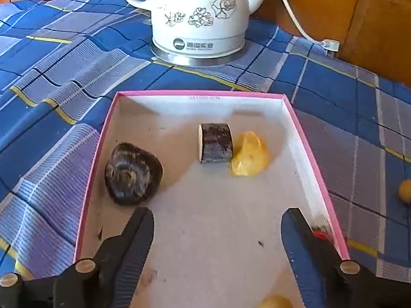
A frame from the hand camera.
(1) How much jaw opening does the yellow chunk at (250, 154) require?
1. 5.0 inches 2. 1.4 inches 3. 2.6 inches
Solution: 2
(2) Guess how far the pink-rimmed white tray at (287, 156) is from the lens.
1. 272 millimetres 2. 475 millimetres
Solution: 1
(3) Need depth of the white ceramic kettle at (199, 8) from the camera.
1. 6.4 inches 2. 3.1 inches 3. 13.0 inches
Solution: 3
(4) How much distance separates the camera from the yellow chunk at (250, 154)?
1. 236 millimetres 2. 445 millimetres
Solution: 1
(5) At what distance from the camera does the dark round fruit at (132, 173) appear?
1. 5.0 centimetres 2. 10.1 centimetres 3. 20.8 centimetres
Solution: 3
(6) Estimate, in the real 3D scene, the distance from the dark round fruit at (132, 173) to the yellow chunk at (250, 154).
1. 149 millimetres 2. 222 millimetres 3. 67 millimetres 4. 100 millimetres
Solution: 4
